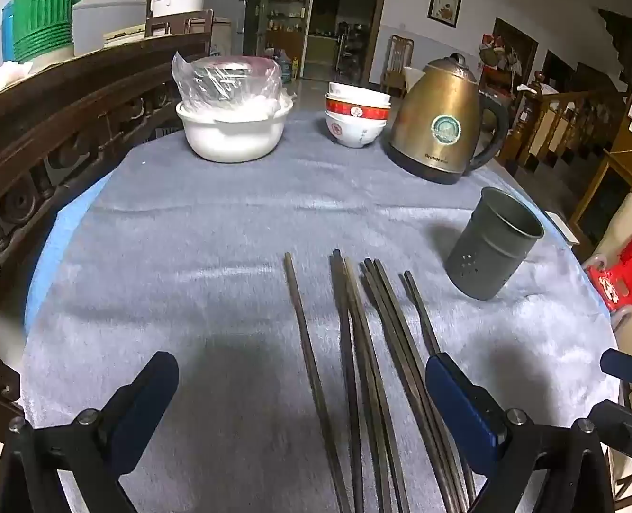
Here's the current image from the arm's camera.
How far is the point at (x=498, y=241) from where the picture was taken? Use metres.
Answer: 0.237 m
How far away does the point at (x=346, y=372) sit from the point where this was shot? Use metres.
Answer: 0.207 m
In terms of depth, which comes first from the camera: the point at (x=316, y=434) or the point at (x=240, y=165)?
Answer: the point at (x=316, y=434)
